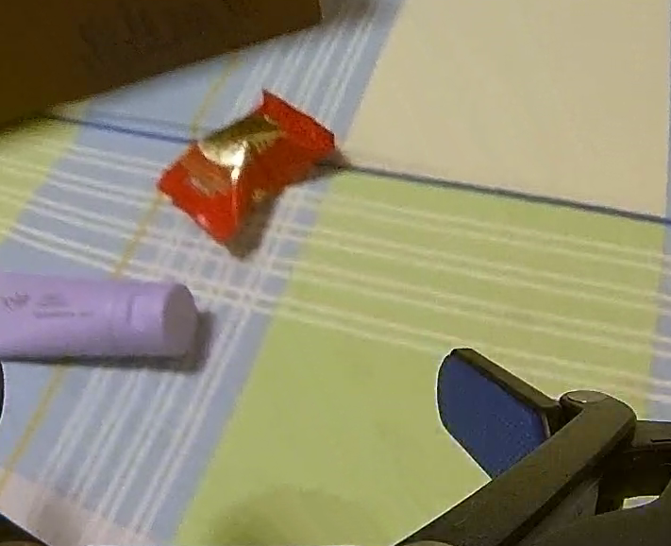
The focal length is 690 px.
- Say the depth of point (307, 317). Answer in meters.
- 0.28 meters
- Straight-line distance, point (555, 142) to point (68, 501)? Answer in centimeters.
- 25 centimeters
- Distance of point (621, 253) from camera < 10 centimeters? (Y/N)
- N
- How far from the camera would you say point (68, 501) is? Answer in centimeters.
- 25 centimeters
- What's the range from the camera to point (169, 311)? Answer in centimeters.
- 26 centimeters
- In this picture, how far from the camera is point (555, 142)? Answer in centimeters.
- 30 centimeters
